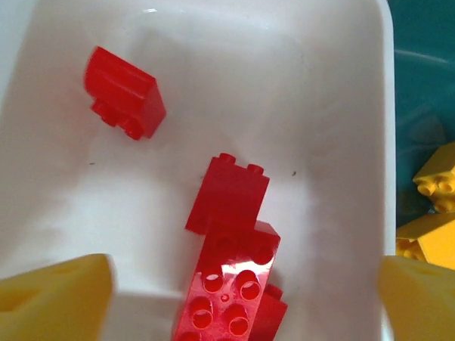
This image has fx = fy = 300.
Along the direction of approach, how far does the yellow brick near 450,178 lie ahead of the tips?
Around 8.9 cm.

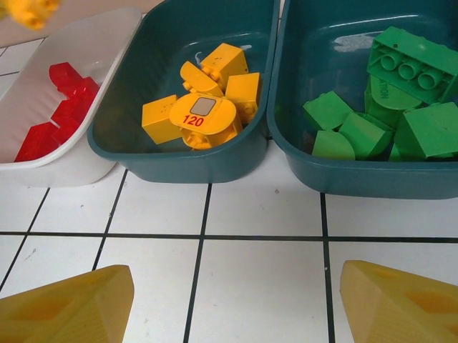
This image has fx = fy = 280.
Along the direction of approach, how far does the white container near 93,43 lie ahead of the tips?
Around 37.7 cm.

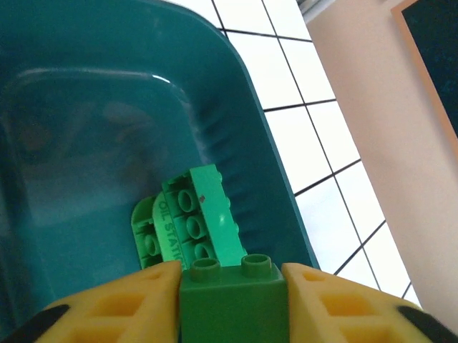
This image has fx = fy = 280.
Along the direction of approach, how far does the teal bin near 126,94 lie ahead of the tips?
Around 14.6 cm.

